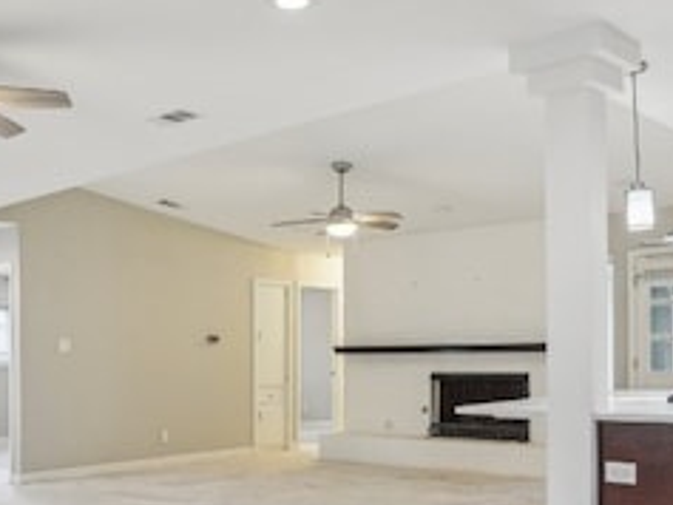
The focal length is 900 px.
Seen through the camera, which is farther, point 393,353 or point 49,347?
point 393,353

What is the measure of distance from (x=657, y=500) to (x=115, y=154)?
386 cm

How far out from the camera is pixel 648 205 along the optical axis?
4305 millimetres

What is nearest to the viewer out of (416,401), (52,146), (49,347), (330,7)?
(330,7)

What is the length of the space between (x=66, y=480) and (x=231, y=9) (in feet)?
19.0

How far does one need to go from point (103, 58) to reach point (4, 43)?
1.39 ft

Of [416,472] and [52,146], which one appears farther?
[416,472]

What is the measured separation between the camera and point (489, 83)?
18.8 ft

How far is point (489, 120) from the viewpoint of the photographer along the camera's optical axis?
21.4 feet

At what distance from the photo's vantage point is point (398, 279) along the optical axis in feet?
33.0

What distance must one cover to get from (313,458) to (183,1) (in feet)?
23.5

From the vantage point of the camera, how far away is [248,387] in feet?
34.0

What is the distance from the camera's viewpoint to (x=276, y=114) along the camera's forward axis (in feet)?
16.5

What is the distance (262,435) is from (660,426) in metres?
7.41

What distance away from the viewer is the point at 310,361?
14197 millimetres

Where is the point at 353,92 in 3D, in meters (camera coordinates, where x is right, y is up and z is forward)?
(0.07, 0.77, 4.58)

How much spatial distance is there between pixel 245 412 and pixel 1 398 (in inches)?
119

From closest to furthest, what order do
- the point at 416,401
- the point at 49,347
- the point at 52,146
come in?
the point at 52,146, the point at 49,347, the point at 416,401

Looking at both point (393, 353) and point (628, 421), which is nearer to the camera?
point (628, 421)

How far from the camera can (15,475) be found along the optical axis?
25.8 feet

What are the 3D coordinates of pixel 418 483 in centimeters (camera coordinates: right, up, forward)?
(73, -209, 799)

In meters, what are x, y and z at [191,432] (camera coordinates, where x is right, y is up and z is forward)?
(-1.58, -1.97, 9.58)

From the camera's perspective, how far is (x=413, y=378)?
9.78m
